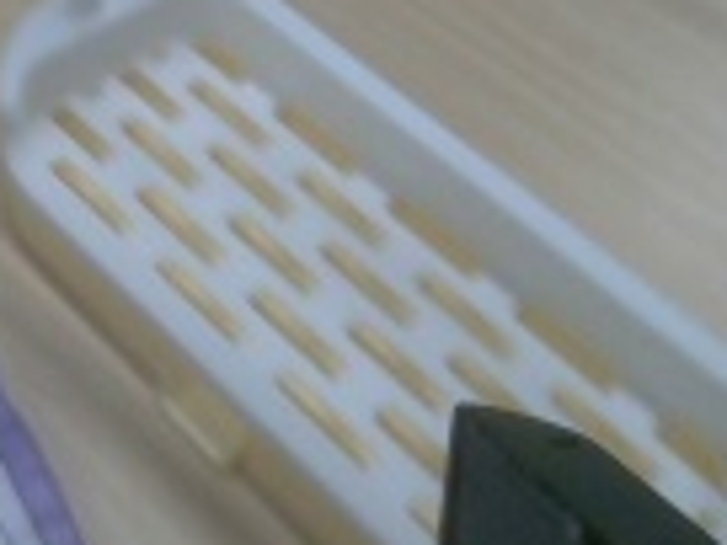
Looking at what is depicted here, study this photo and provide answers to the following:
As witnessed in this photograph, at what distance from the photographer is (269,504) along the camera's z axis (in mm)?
200

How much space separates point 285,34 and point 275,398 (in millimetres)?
79

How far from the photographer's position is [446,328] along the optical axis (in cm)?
21.8

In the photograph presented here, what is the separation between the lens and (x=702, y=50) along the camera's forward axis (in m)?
0.30

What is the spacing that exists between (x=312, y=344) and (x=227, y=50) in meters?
0.07

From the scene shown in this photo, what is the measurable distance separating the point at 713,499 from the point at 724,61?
0.13 metres

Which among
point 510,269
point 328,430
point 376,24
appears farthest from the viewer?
point 376,24

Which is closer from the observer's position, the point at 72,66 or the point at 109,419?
the point at 109,419

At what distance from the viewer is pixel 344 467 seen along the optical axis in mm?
193

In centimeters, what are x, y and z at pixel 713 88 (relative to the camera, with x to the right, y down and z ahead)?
(7.4, -4.0, 29.1)

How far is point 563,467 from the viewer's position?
0.305ft

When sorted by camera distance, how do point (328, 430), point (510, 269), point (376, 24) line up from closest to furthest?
point (328, 430)
point (510, 269)
point (376, 24)

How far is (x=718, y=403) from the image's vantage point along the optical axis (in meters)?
0.21

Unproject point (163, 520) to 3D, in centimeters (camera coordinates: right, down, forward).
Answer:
(-3.4, 4.2, 19.5)

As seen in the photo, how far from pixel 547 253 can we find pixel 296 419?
0.182ft

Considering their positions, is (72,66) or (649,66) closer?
(72,66)

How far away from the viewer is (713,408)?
0.688 feet

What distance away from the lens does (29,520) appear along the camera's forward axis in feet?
0.62

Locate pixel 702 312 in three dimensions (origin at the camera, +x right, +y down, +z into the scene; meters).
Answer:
(0.064, 0.009, 0.249)

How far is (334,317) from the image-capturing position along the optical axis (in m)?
0.21

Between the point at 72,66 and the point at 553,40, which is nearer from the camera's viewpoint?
the point at 72,66

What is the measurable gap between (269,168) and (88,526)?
81 millimetres

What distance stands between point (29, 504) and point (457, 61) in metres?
0.15
